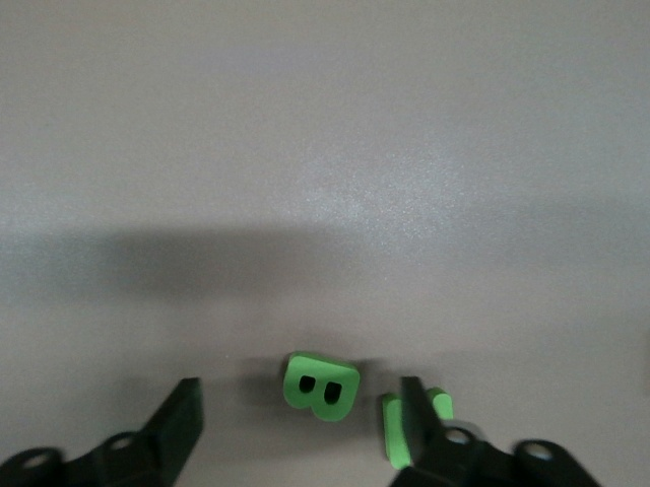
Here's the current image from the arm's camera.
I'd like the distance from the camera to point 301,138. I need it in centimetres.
About 17.0 centimeters.
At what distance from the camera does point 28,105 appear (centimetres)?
About 16.1 centimeters.
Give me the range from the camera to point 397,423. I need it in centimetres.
About 17.0 centimeters.
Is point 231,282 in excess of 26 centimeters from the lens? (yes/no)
No.
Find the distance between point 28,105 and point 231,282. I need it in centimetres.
About 11.1 centimeters.
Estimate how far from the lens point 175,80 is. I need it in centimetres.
About 16.5 centimeters.
